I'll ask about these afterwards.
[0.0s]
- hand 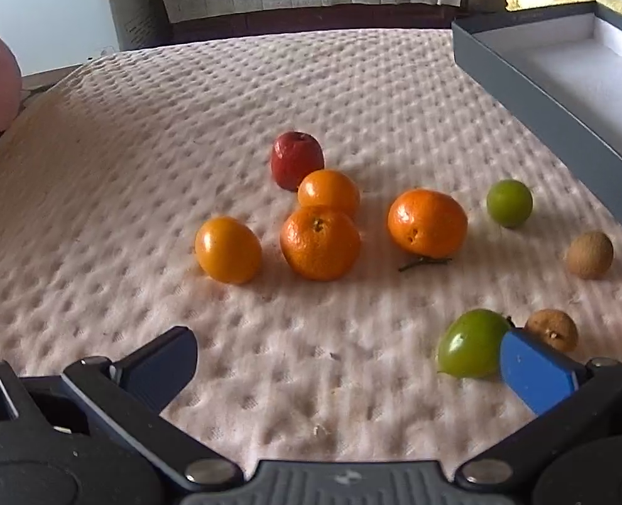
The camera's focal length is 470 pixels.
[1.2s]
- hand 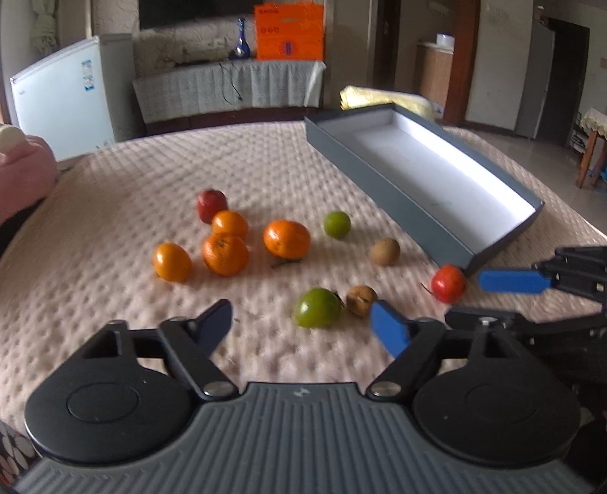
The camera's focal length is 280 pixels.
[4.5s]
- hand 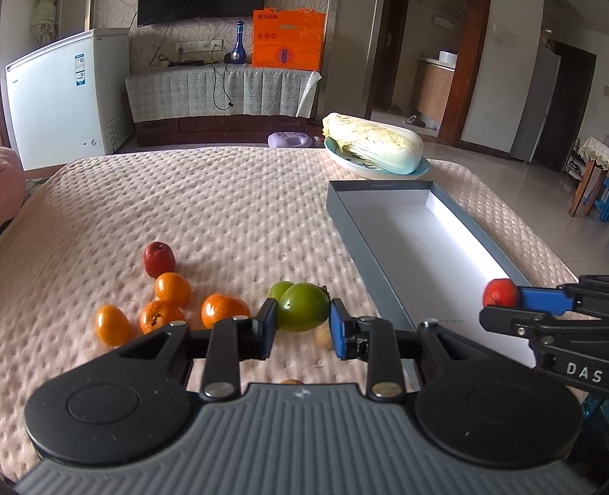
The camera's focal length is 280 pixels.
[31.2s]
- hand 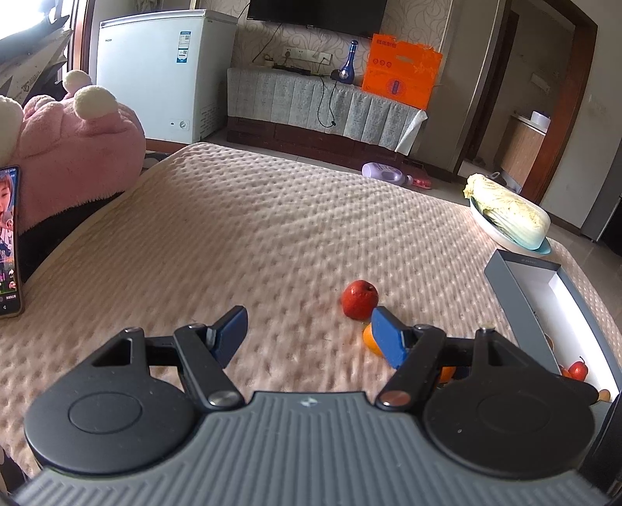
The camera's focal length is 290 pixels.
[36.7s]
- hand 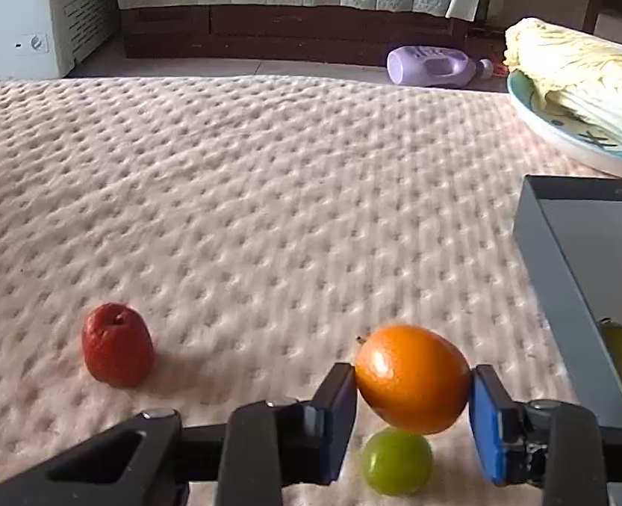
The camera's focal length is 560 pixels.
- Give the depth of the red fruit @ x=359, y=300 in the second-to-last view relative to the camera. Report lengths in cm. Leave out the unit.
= 25.0
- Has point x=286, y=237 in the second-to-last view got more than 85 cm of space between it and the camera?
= No
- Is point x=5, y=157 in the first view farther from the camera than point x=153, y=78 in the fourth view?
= No
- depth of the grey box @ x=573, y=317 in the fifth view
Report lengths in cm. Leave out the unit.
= 22.9
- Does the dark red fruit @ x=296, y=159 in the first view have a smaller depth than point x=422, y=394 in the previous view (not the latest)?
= No
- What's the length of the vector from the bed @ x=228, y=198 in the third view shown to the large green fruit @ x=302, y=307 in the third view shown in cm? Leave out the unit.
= 28.1
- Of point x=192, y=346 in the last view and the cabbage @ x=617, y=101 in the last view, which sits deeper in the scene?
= cabbage @ x=617, y=101 in the last view
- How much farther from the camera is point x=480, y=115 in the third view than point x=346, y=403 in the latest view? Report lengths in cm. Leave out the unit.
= 204.9
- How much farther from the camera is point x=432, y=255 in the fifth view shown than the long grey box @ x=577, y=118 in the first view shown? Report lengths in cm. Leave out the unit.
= 6.3
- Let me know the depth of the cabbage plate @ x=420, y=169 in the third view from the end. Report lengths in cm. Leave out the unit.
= 48.0
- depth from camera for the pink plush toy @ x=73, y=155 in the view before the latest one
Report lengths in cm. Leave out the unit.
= 23.8
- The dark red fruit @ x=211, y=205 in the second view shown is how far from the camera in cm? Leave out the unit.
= 27.6
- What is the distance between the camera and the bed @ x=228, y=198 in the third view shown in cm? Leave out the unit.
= 38.5
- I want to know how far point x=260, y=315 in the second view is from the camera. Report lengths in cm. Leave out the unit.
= 20.4
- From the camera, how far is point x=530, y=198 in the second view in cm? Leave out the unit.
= 27.2
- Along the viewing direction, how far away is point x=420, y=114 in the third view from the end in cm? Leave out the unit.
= 305.2
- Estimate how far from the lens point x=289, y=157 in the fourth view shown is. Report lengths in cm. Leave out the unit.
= 175.0
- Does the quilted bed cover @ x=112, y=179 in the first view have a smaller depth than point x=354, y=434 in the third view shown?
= No
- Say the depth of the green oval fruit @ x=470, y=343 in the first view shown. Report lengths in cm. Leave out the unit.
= 17.2
